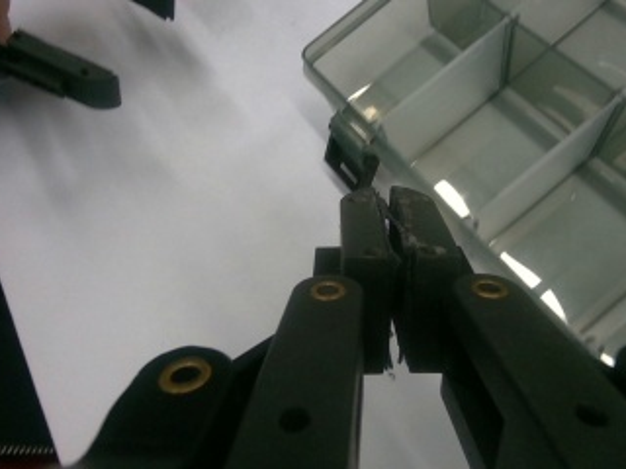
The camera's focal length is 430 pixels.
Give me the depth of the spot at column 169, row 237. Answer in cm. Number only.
21.8
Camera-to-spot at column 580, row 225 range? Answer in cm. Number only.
15.4
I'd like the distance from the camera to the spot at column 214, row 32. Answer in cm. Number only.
25.3
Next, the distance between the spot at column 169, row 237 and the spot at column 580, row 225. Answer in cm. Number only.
18.4
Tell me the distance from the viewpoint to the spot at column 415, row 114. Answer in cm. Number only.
15.7
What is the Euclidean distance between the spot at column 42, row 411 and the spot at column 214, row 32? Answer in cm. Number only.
22.4
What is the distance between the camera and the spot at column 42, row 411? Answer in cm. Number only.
22.7
